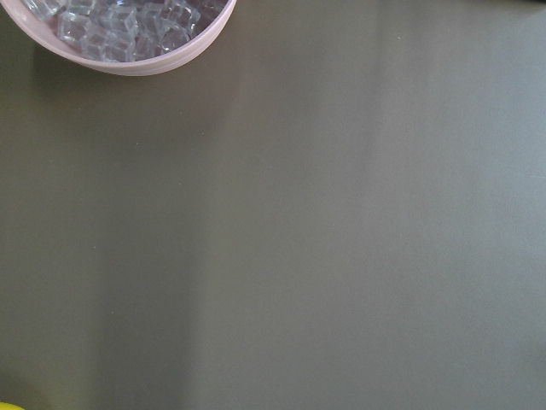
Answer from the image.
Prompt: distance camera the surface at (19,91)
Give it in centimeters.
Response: around 38.4 cm

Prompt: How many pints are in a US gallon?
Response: 8 pints

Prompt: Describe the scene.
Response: A pink bowl filled with clear, ice-like cubes sits at the top left of a plain grey surface. A bit of something yellow shows in the bottom left corner, and a dark object just peeks in at the top right. The rest of the surface is empty, with soft shadows across it.

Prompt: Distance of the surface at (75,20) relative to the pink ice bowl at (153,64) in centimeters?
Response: around 10.0 cm

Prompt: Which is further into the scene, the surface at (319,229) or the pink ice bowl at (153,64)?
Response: the surface at (319,229)

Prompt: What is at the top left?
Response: A pink bowl of clear cubes

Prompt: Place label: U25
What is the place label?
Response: U25

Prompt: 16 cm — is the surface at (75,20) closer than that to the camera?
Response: no

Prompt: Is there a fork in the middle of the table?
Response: No, there isn't.

